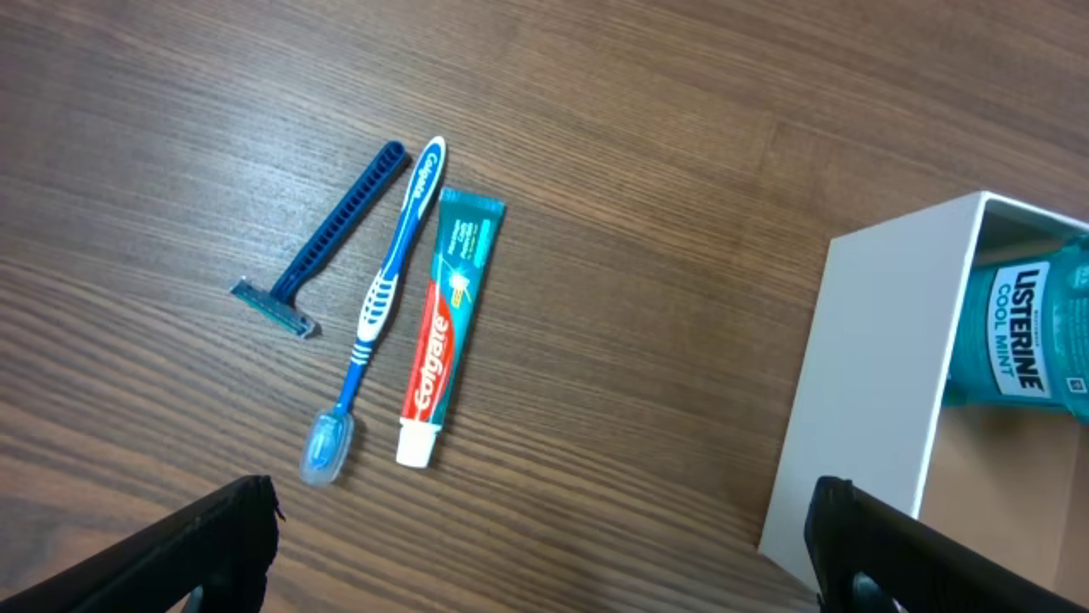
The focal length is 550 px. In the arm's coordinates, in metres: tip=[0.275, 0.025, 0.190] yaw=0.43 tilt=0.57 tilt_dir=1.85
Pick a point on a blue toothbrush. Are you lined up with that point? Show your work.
Blue toothbrush: at (334, 424)
Spot straight below the gripper: (506, 410)
Error right in the picture ≈ -0.085 m
Error up in the picture ≈ -0.006 m
Picture right, in the arm's axes = (cos(yaw), sin(yaw)) = (cos(0.43), sin(0.43)) = (0.909, 0.417)
Picture up, in the arm's axes = (-sin(yaw), cos(yaw)) = (-0.417, 0.909)
Move = error right · picture right + error up · picture up = -0.085 · (0.909, 0.417) + (-0.006) · (-0.417, 0.909) = (-0.075, -0.041) m
Target = tip + move = (0.275, 0.025) + (-0.075, -0.041) = (0.200, -0.016) m
Length of the move = √((-0.075)² + (-0.041)²) = 0.085 m
Lined up (within 0.02 m)? 0.085 ≥ 0.02, so no
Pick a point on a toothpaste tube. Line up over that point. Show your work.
Toothpaste tube: at (470, 213)
Spot straight below the gripper: (506, 410)
Error right in the picture ≈ -0.021 m
Error up in the picture ≈ 0.104 m
Picture right, in the arm's axes = (cos(yaw), sin(yaw)) = (cos(0.43), sin(0.43)) = (0.909, 0.417)
Picture up, in the arm's axes = (-sin(yaw), cos(yaw)) = (-0.417, 0.909)
Move = error right · picture right + error up · picture up = -0.021 · (0.909, 0.417) + 0.104 · (-0.417, 0.909) = (-0.062, 0.086) m
Target = tip + move = (0.275, 0.025) + (-0.062, 0.086) = (0.213, 0.111) m
Length of the move = √((-0.062)² + 0.086²) = 0.106 m
Lined up before moving (within 0.02 m)? 0.106 ≥ 0.02, so no
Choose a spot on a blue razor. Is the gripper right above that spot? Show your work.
Blue razor: at (274, 300)
Spot straight below the gripper: (506, 410)
Error right in the picture ≈ -0.118 m
Error up in the picture ≈ 0.055 m
Picture right, in the arm's axes = (cos(yaw), sin(yaw)) = (cos(0.43), sin(0.43)) = (0.909, 0.417)
Picture up, in the arm's axes = (-sin(yaw), cos(yaw)) = (-0.417, 0.909)
Move = error right · picture right + error up · picture up = -0.118 · (0.909, 0.417) + 0.055 · (-0.417, 0.909) = (-0.130, 0.001) m
Target = tip + move = (0.275, 0.025) + (-0.130, 0.001) = (0.145, 0.026) m
Length of the move = √((-0.130)² + 0.001²) = 0.130 m
Lined up (within 0.02 m)? 0.130 ≥ 0.02, so no
